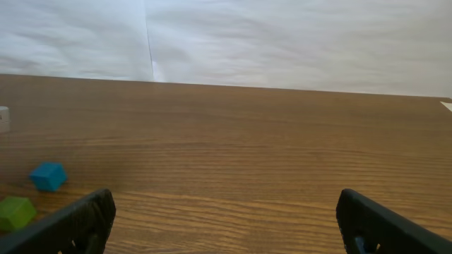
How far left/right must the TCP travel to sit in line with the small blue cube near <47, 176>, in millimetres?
left: 237
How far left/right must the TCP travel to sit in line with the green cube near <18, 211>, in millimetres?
left: 232
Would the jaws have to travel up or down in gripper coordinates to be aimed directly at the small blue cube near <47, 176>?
down
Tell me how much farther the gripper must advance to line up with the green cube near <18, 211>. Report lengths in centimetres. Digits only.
10.4
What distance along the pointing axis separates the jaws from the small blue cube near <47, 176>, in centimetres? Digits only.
15.9
